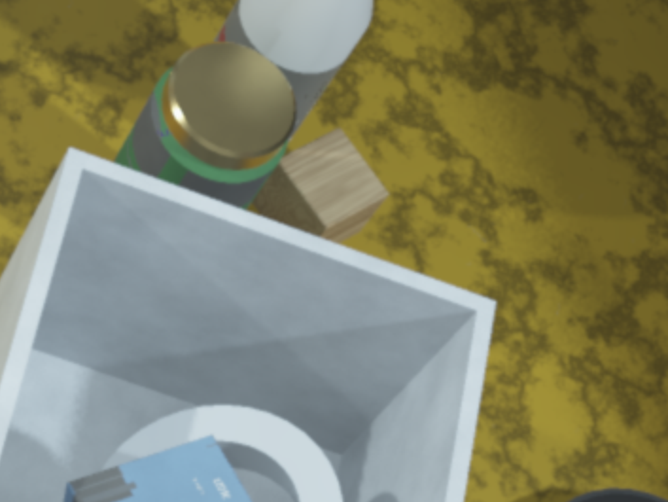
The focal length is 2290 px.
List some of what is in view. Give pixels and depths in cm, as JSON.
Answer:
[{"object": "cube", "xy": [322, 190], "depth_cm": 116.6}]

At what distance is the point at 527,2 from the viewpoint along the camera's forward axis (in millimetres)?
1333

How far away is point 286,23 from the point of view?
1080 millimetres

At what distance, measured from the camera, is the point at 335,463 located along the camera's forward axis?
1143mm

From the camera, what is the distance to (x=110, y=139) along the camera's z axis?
1.187 meters

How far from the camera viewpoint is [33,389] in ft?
3.615

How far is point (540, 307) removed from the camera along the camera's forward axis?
4.056 ft

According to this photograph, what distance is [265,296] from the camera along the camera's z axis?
3.385ft
